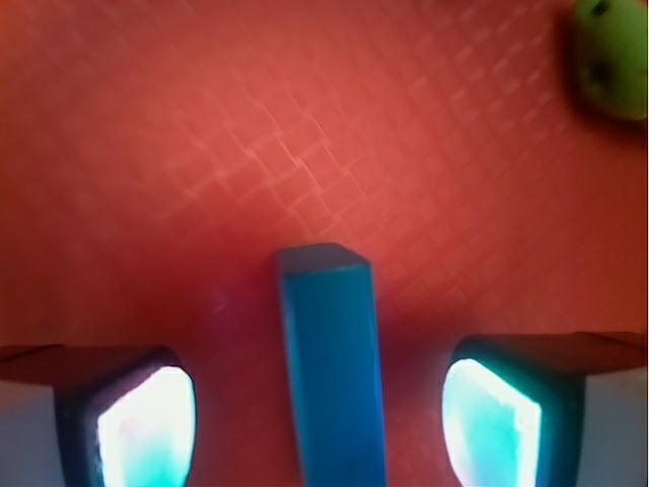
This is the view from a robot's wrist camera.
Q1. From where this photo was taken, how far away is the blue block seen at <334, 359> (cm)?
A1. 6.0cm

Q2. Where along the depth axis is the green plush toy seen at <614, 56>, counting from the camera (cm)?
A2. 7.3cm

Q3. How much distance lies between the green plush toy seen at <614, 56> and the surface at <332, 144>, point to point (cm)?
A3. 7.6cm

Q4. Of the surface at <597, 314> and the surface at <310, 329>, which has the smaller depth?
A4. the surface at <310, 329>

